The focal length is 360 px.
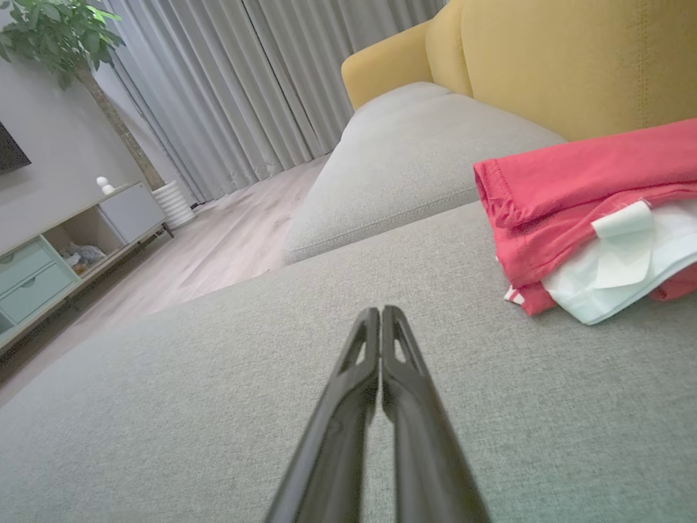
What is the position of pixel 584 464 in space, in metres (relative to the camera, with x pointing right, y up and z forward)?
(0.097, -0.083, 0.132)

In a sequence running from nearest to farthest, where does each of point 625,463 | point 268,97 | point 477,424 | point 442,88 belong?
point 625,463, point 477,424, point 442,88, point 268,97

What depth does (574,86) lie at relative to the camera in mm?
568

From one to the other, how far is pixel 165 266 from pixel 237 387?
2352 millimetres

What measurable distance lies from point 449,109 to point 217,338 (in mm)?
965

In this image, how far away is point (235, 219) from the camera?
108.01 inches

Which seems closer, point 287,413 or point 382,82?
point 287,413

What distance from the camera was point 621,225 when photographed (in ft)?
0.564

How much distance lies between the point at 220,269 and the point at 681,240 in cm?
187.4

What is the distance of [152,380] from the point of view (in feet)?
1.089

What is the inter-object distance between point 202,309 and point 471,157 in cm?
48.1

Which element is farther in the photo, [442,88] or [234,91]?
[234,91]

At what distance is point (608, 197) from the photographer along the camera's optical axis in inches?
7.46

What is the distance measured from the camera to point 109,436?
0.284 meters

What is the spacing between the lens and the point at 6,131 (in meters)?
2.324

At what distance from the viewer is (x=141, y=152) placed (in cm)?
315.6

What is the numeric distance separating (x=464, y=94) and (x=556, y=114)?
3.295 feet

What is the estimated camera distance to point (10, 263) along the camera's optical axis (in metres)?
1.861

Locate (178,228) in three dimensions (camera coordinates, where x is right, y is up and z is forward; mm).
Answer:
(-1505, 287, 3338)

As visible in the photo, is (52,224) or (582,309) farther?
(52,224)

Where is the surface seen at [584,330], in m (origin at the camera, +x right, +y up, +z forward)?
(0.129, -0.037, 0.183)

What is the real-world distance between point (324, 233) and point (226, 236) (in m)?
1.896

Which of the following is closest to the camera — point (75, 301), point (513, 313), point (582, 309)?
point (582, 309)
